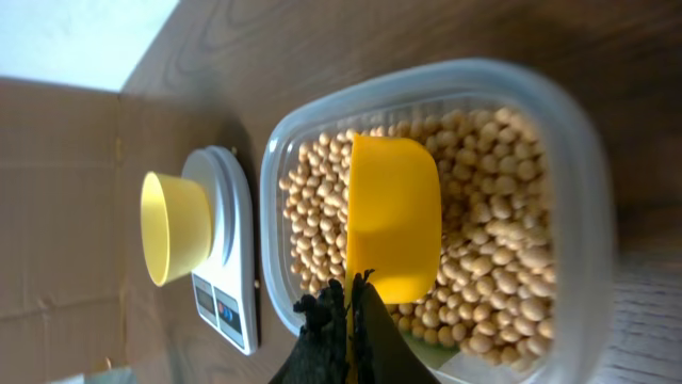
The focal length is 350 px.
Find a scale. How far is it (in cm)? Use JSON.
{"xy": [224, 275], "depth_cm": 37.5}
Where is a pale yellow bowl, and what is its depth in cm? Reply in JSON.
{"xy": [174, 203], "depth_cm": 33.0}
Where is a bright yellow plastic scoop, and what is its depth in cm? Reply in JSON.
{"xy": [394, 202], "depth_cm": 11.4}
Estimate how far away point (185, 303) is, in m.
0.563
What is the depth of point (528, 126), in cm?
10.6
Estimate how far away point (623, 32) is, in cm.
13.2
